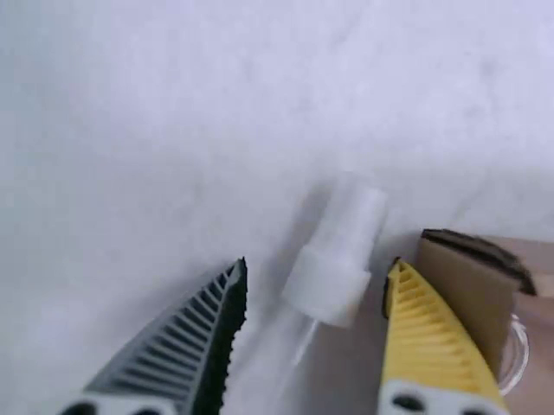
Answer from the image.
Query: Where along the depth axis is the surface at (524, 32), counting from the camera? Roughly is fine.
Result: The camera is 12 centimetres from the surface at (524, 32).
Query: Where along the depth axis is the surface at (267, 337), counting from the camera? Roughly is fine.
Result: The camera is 13 centimetres from the surface at (267, 337).
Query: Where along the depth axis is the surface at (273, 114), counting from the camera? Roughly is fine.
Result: The camera is 12 centimetres from the surface at (273, 114).
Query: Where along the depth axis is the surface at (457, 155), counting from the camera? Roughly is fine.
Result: The camera is 12 centimetres from the surface at (457, 155).
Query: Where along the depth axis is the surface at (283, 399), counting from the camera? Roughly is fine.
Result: The camera is 13 centimetres from the surface at (283, 399).
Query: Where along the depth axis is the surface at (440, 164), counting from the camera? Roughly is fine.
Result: The camera is 12 centimetres from the surface at (440, 164).
